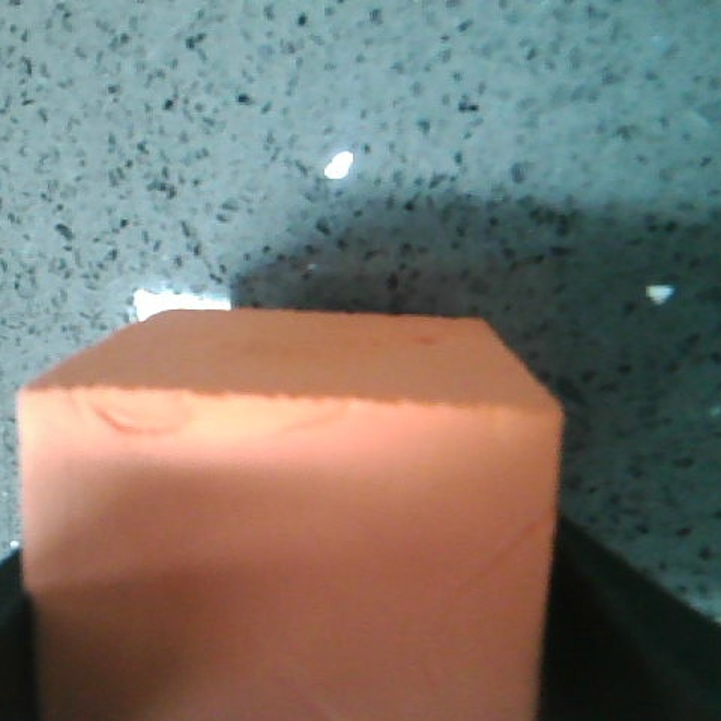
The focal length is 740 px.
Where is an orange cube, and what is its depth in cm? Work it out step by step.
Location: (289, 512)
Edges: (21, 515), (556, 515)
Span in the image = 556 - 21 = 535 px
True span ≈ 5.4 cm
Distance from the camera = focal length * true span / span in the image = 740 * 5.4 / 535 = 7.5 cm
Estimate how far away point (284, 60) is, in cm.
13.6
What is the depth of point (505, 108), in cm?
12.6
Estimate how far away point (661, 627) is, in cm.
7.0
